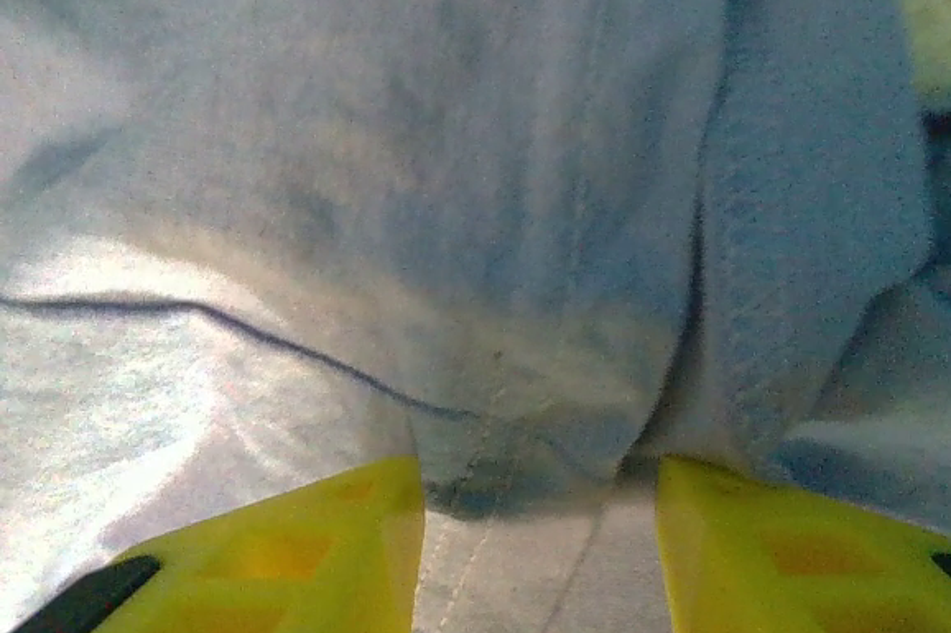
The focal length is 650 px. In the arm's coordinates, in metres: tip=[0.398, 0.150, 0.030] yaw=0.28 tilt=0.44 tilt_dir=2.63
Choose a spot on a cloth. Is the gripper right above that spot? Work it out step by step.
Cloth: pixel (642, 96)
Where the gripper would land: (547, 474)
Offset right in the image ≈ 0.014 m
Offset up in the image ≈ 0.055 m
Image right, in the arm's axes = (cos(yaw), sin(yaw)) = (cos(0.28), sin(0.28)) = (0.961, 0.276)
Image up, in the arm's axes = (-sin(yaw), cos(yaw)) = (-0.276, 0.961)
Move = offset right × image right + offset up × image up = 0.014 × (0.961, 0.276) + 0.055 × (-0.276, 0.961) = (-0.002, 0.057) m
New position = tip + move = (0.398, 0.150) + (-0.002, 0.057) = (0.396, 0.207) m
Length of the move = √((-0.002)² + 0.057²) = 0.057 m
Lined up (within 0.02 m)? 0.057 ≥ 0.02, so no
